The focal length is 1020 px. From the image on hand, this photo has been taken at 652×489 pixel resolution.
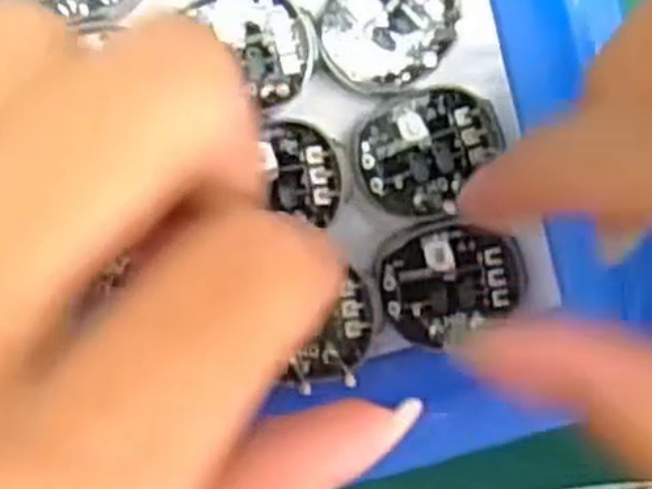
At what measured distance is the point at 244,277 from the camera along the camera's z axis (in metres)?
0.114

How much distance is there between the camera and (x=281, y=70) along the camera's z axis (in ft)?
0.654

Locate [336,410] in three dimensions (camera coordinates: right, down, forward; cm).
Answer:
(0.1, 2.4, 14.7)

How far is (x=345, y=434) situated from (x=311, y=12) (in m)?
0.088

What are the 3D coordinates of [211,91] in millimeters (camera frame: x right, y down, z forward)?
(-13, -17, 113)

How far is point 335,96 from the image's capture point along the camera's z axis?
0.207 meters

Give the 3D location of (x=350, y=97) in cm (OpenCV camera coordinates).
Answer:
(0.5, -3.0, 20.8)

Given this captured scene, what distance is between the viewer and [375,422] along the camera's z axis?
0.150 metres

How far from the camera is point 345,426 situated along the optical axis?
147 millimetres

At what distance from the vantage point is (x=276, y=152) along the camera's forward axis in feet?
0.656

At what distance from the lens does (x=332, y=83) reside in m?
0.207

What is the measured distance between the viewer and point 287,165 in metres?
0.201

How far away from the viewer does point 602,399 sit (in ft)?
0.477
